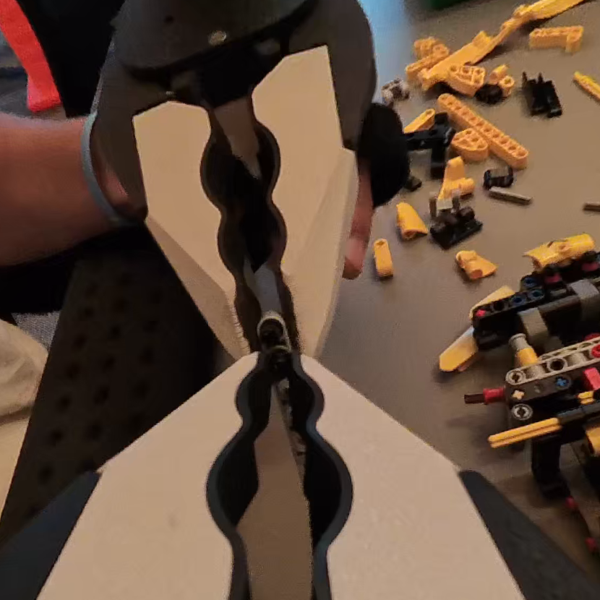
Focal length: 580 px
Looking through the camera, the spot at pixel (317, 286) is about 16.0cm away.
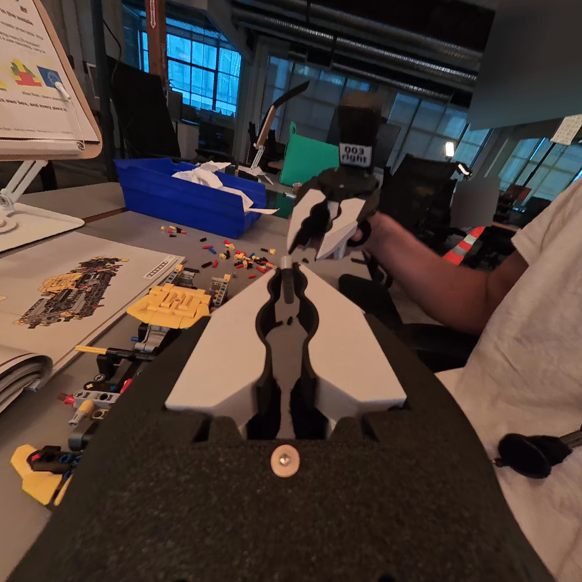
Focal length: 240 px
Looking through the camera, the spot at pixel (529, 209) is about 345.1cm away.
